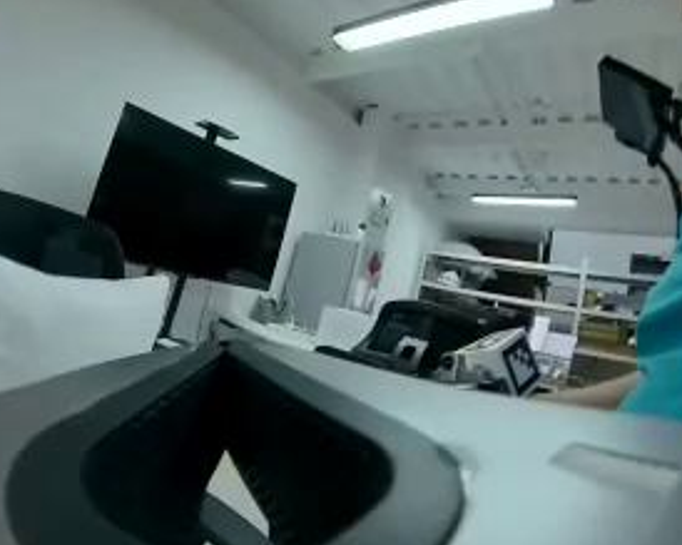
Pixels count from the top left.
Out of the cushion at (28, 314) and the spot at pixel (494, 190), the one further from the camera is the spot at pixel (494, 190).
The direct distance between the spot at pixel (21, 342) and the cushion at (28, 314) works out to 0.04 metres.
When the spot at pixel (150, 23) and the spot at pixel (367, 255) are compared by distance to the camera, the closer is the spot at pixel (150, 23).
The distance from the spot at pixel (80, 110) to the spot at pixel (367, 255) is 2.13 metres.
